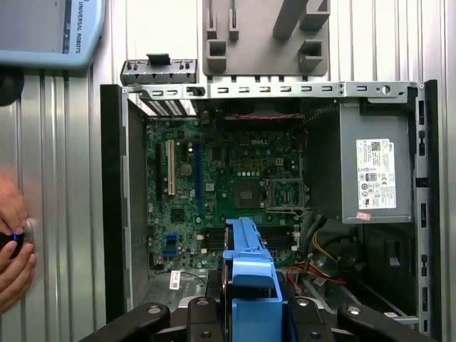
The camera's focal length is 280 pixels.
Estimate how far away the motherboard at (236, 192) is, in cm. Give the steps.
Actual size: about 24.5 cm
Edges: (148, 194), (304, 191)
Size in the image = sqrt((304 - 148)^2 + (194 - 191)^2) = 156 px
Depth = focal length * actual size / size in the image = 280 * 24.5 / 156 = 44.0 cm
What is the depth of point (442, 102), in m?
0.471
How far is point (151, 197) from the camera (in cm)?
44.9
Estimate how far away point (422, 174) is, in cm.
30.3
